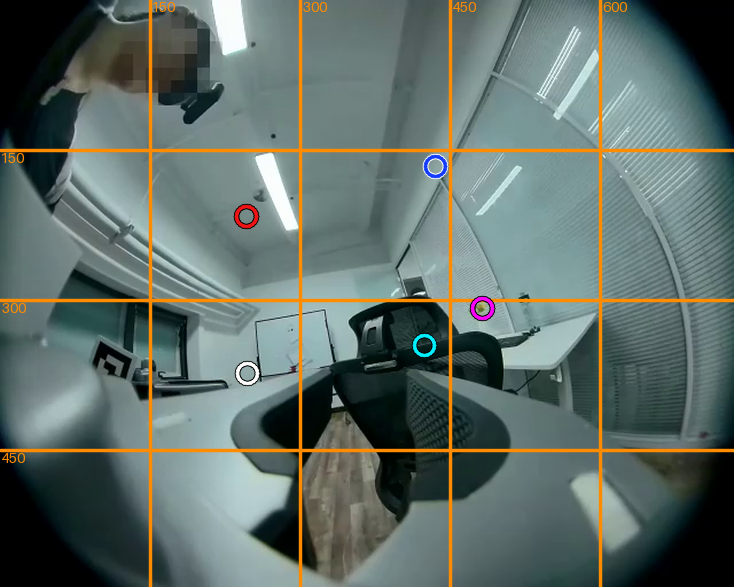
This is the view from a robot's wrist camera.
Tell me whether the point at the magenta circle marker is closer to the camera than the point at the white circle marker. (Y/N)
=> Y
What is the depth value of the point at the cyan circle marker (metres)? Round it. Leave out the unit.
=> 0.4
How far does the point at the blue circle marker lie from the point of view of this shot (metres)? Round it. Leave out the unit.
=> 1.6
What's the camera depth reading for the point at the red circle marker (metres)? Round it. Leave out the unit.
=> 2.5
